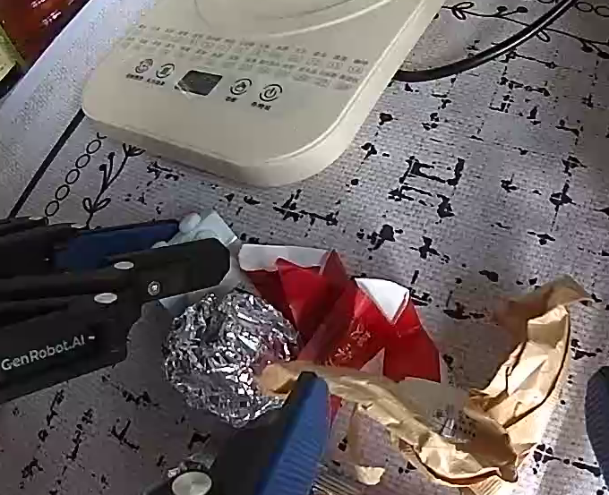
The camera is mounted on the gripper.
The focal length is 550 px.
Quick one: depth of point (77,157)? Tell me briefly.
Estimated at 30.3 centimetres.
Does point (340,378) lie beyond 36 centimetres of the camera? Reply YES or NO.
NO
How much greater is the camera distance to point (48,133) than to point (416,110)? Tell me briefly.
Close to 6.8 centimetres.
distance camera point (280,191)
Tell me briefly.
The camera is 24.7 centimetres from point (280,191).
Checking: how far is point (171,73) from my camera right now? Tell me briefly.
Close to 27.0 centimetres.
If I drew a straight line from point (171,73) to point (77,157), how long would it be? Tell me briefly.
8.1 centimetres or so.
